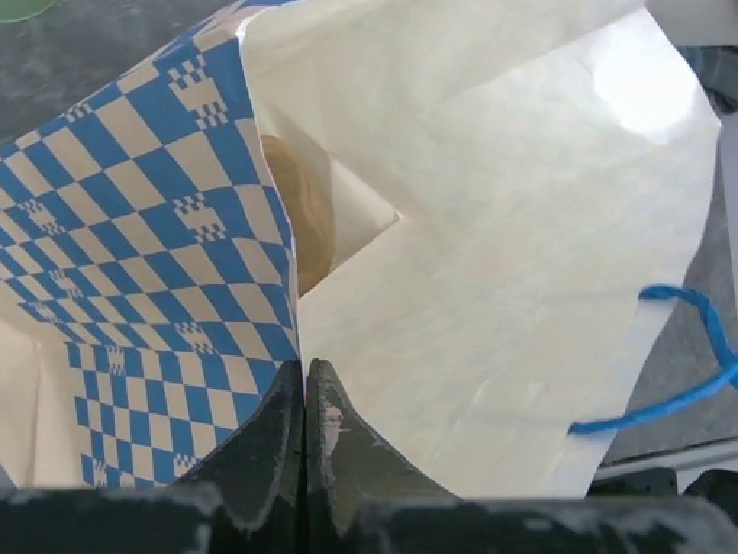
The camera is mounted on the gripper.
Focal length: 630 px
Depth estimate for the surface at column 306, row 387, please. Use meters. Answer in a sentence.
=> I'd say 0.126 metres.
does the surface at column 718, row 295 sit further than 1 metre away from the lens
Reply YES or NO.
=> NO.
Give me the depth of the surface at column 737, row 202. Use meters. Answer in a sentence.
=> Its depth is about 0.833 metres.
